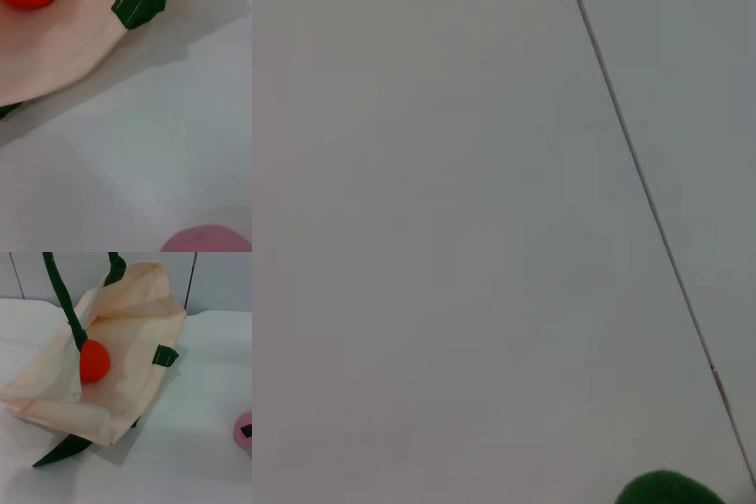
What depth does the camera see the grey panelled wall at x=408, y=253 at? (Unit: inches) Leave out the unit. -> 13.6
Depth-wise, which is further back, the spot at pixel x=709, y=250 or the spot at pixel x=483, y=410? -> spot at pixel x=709, y=250
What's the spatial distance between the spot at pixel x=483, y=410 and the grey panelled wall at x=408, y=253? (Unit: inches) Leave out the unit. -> 4.5
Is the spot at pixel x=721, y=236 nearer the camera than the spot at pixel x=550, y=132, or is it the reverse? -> spot at pixel x=550, y=132
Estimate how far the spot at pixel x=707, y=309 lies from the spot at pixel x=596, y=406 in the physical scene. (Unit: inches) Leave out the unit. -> 4.7
